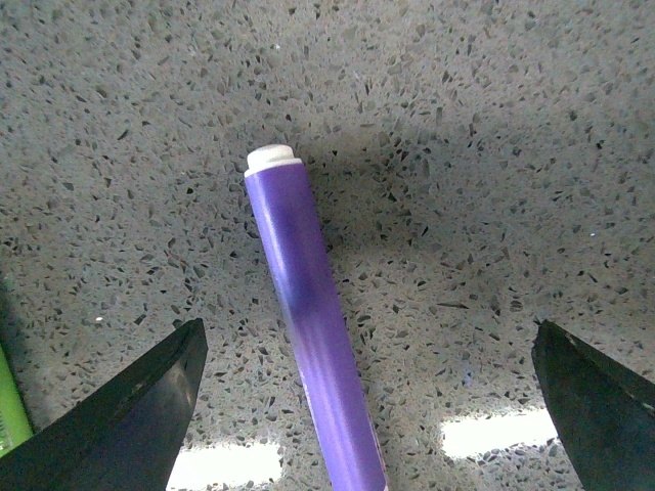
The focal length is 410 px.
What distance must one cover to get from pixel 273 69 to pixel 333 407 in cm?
9.1

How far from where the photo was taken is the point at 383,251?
0.113 metres

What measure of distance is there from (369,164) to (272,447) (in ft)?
0.283

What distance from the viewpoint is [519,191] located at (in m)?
0.110

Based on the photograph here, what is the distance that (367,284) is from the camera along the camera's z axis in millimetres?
114

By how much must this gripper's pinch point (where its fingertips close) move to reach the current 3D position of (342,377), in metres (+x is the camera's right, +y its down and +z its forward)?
(-0.005, 0.012, 0.005)

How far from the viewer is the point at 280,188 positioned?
0.098 m

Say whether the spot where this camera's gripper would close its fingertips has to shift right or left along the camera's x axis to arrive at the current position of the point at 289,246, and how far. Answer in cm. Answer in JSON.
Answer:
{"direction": "left", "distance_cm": 1.8}

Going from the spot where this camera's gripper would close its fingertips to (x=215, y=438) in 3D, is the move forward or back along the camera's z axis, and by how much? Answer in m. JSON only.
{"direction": "forward", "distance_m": 0.019}

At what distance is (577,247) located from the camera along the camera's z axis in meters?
0.111

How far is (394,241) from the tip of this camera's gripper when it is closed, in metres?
0.028

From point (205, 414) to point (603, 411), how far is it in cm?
10.0

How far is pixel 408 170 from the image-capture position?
110mm

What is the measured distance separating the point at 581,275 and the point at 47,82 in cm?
15.6

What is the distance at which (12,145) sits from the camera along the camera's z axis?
0.372 feet

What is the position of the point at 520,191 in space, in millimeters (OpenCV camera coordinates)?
(52, -16, 110)

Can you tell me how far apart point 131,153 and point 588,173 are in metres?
0.125

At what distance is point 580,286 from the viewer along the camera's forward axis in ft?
0.367

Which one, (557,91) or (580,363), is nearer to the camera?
(580,363)

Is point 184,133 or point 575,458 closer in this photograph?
point 575,458

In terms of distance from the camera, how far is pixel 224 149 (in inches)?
4.37

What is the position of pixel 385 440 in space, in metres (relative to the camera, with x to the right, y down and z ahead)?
(0.017, 0.055, 0.118)

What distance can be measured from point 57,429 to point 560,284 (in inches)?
4.67

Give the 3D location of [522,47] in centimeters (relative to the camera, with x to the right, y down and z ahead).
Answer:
(5.1, -5.3, 10.6)
